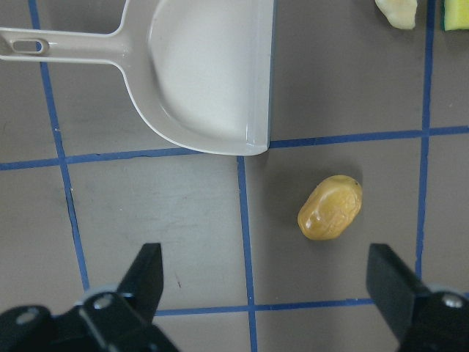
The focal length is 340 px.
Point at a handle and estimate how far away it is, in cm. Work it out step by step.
Location: (26, 47)
Opposite edges: (64, 31), (64, 61)
Span in the image = 61 - 31 = 30 px
Actual span ≈ 3.3 cm
Depth = focal length * actual span / span in the image = 340 * 3.3 / 30 = 37.4 cm
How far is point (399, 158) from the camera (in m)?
0.448
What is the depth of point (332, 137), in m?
0.449
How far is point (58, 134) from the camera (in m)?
0.463
